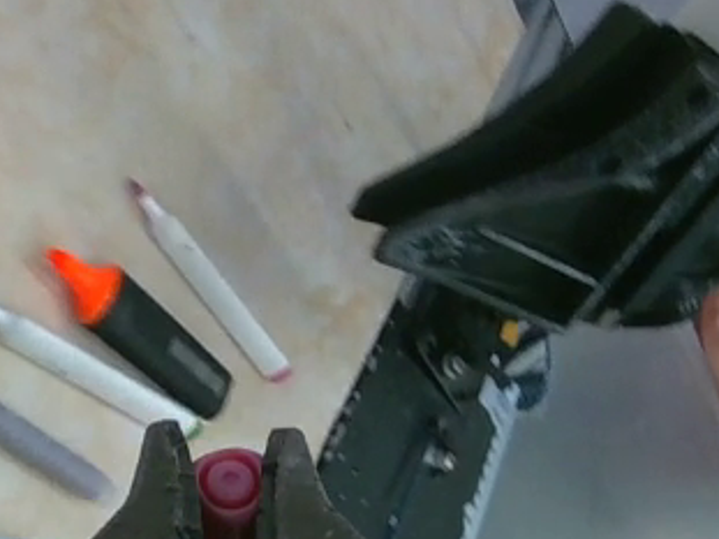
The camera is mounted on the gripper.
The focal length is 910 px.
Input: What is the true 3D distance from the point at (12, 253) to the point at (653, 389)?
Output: 633 mm
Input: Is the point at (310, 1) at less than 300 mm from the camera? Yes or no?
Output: no
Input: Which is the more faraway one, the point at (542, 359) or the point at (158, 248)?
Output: the point at (542, 359)
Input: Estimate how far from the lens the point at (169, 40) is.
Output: 397 mm
